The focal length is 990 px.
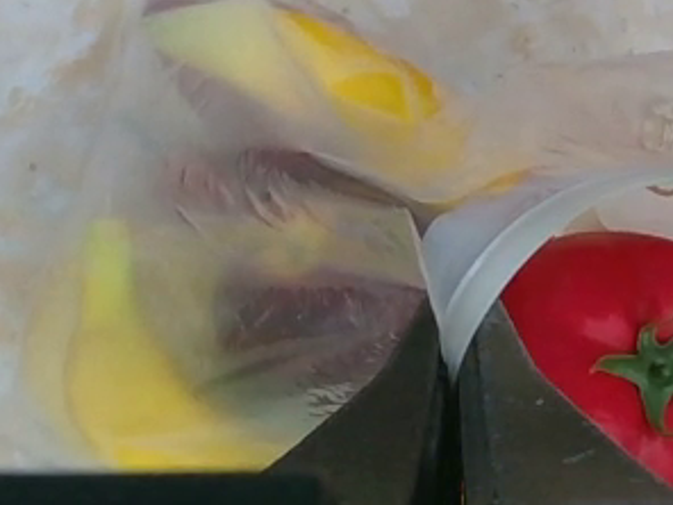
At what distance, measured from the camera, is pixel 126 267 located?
0.944ft

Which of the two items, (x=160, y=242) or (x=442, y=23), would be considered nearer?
(x=160, y=242)

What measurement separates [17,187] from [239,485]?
34.3 cm

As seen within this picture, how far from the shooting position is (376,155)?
28.7 centimetres

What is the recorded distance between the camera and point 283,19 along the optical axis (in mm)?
296

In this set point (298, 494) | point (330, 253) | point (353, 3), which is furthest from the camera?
point (353, 3)

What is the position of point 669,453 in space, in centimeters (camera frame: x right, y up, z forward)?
(8.1, -4.9, 23.4)

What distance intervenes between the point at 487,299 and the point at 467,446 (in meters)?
0.05

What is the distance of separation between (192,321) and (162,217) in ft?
0.12

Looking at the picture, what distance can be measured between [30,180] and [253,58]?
109 millimetres

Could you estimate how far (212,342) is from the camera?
0.28 m

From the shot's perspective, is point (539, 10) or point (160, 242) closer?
point (160, 242)

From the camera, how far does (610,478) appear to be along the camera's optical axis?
81 mm

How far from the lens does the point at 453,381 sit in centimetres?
11.1

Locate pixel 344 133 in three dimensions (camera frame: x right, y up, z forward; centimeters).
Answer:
(0.3, 3.5, 29.0)

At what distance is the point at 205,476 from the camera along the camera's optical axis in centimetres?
3.5

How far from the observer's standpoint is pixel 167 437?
0.27m

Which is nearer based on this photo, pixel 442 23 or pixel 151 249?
pixel 151 249

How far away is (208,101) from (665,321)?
0.15 meters

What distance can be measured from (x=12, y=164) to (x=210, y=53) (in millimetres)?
100

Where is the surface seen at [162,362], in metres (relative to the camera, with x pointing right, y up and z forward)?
(-0.046, -0.029, 0.273)

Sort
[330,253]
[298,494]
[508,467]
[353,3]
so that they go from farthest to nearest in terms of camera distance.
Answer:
1. [353,3]
2. [330,253]
3. [508,467]
4. [298,494]

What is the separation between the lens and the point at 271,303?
27.7cm
